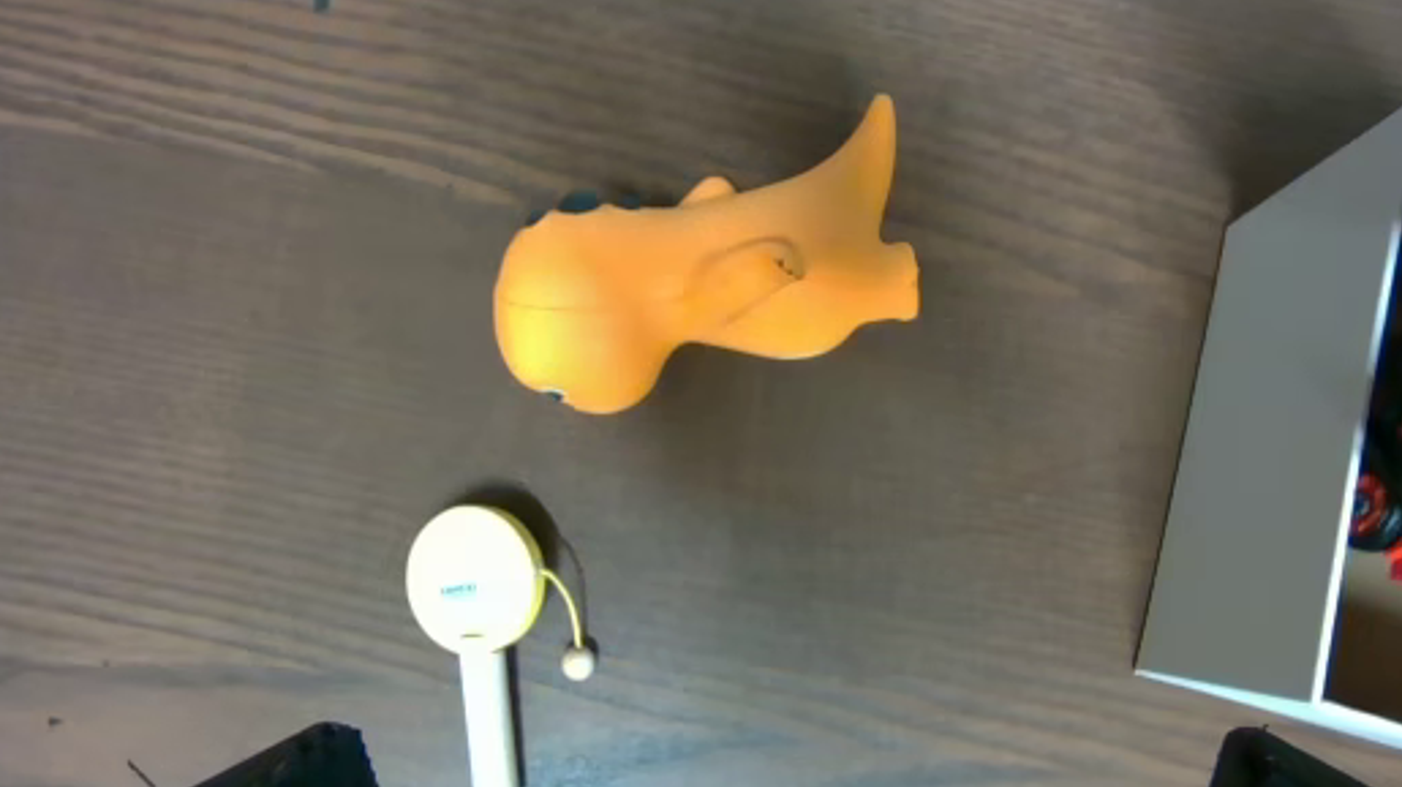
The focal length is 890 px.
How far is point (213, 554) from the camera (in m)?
0.309
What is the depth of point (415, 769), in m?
0.305
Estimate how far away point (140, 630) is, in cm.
30.4
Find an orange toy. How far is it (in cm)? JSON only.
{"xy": [760, 270], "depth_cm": 26.0}
